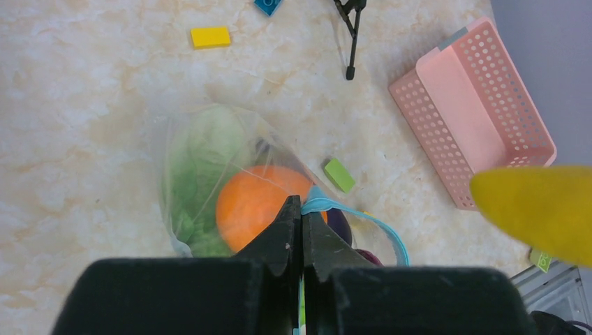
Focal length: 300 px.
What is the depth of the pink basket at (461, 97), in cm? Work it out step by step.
Actual size ≈ 21.9 cm
Edge pixels: (421, 146), (524, 86)
Apparent size = √((524 − 421)² + (146 − 86)²) = 119 px
Distance = focal length × actual size / apparent size = 300 × 21.9 / 119 = 55.2 cm
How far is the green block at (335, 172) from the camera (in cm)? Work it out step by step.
Actual size ≈ 5.4 cm
Edge pixels: (327, 164), (351, 188)
Apparent size = √((351 − 327)² + (188 − 164)²) = 34 px
Distance = focal length × actual size / apparent size = 300 × 5.4 / 34 = 47.6 cm
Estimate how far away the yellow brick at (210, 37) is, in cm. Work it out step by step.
Actual size ≈ 5.0 cm
Edge pixels: (192, 38), (229, 36)
Apparent size = √((229 − 192)² + (38 − 36)²) = 37 px
Distance = focal length × actual size / apparent size = 300 × 5.0 / 37 = 40.5 cm
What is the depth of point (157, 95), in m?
0.393
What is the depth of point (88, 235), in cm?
35.2
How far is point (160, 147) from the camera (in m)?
0.388
